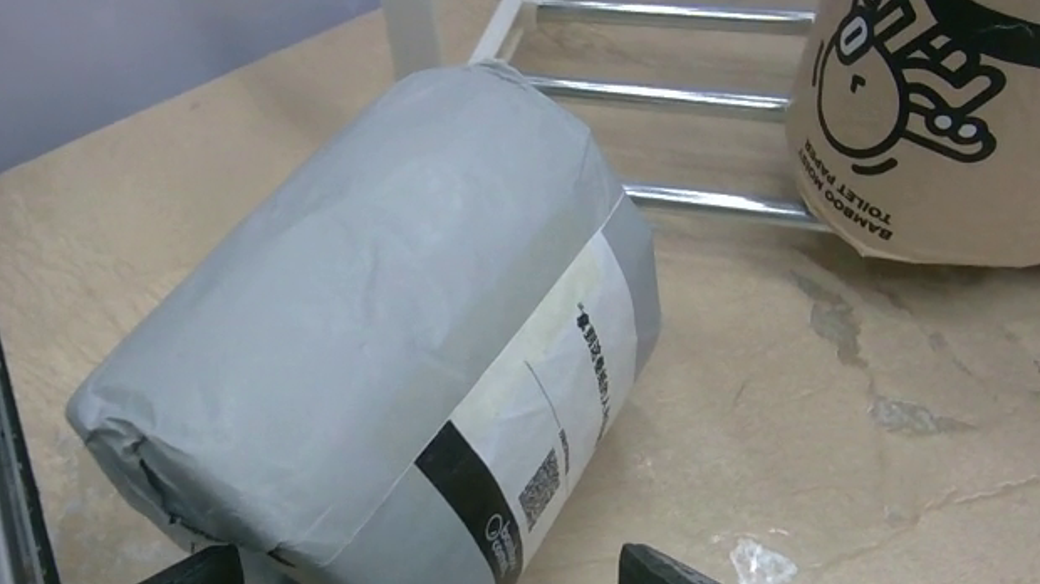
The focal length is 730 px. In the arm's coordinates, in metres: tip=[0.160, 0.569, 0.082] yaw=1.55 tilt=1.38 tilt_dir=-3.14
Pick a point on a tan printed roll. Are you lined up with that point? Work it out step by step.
Tan printed roll: at (963, 109)
Spot straight below the gripper: (424, 554)
Offset right in the picture ≈ 0.134 m
Offset up in the picture ≈ 0.094 m
Picture right, in the arm's axes = (cos(yaw), sin(yaw)) = (cos(1.55), sin(1.55)) = (0.021, 1.000)
Picture up, in the arm's axes = (-sin(yaw), cos(yaw)) = (-1.000, 0.021)
Move = offset right × picture right + offset up × picture up = 0.134 × (0.021, 1.000) + 0.094 × (-1.000, 0.021) = (-0.091, 0.136) m
New position = tip + move = (0.160, 0.569) + (-0.091, 0.136) = (0.069, 0.705) m
Distance to move = √((-0.091)² + 0.136²) = 0.164 m
Lined up (within 0.02 m)? 0.164 ≥ 0.02, so no
